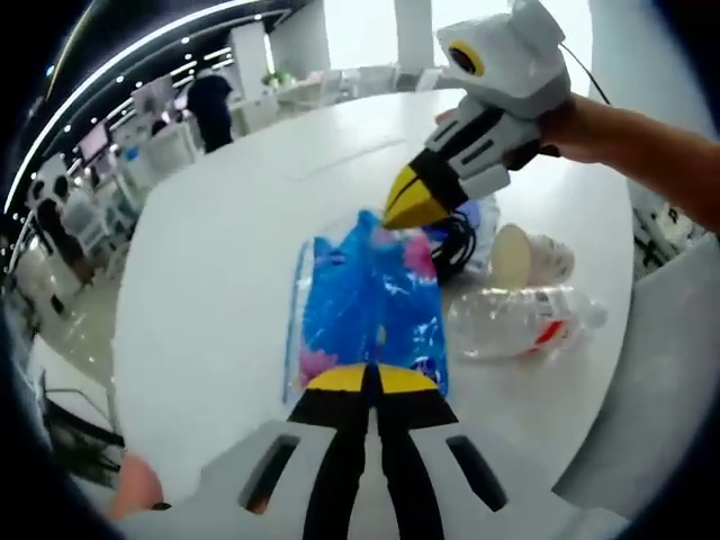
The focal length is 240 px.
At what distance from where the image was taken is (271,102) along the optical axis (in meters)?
2.291

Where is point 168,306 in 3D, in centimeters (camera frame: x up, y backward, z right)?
(-6.1, -25.0, -29.1)

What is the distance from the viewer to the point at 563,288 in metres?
0.163

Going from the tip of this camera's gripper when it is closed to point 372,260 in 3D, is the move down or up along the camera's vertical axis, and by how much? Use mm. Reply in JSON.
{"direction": "up", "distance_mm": 53}

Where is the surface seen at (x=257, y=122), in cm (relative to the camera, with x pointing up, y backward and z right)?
(174.6, -231.1, -137.6)

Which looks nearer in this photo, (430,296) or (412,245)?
(430,296)

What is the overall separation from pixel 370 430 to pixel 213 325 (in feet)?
0.675

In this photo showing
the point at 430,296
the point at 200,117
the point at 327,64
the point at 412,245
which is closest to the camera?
the point at 430,296

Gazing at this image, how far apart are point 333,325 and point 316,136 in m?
0.628

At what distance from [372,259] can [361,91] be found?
2.709 meters

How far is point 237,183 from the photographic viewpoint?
18.14 inches

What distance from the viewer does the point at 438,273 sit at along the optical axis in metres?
0.233

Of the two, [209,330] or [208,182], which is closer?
[209,330]

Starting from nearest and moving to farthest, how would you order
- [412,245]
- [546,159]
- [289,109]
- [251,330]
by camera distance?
[412,245], [251,330], [546,159], [289,109]

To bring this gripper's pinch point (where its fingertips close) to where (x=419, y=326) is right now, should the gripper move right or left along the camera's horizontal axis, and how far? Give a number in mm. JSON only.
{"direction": "right", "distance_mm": 33}

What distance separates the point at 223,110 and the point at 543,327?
2.766m

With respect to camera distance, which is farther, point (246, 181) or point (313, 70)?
point (313, 70)

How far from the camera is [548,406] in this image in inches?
5.50

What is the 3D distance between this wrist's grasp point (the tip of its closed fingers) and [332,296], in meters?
0.044

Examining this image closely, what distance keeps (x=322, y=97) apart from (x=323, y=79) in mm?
240

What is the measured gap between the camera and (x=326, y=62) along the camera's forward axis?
126.97 inches

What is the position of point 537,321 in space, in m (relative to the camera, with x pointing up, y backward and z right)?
(-0.044, -0.149, 0.131)

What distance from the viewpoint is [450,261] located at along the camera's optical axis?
0.777 ft

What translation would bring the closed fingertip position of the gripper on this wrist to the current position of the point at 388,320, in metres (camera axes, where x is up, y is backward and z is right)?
(0.018, -0.014, 0.014)

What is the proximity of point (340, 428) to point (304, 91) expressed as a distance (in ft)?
11.232

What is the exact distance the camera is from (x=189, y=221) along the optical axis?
389mm

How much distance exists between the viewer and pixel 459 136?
150mm
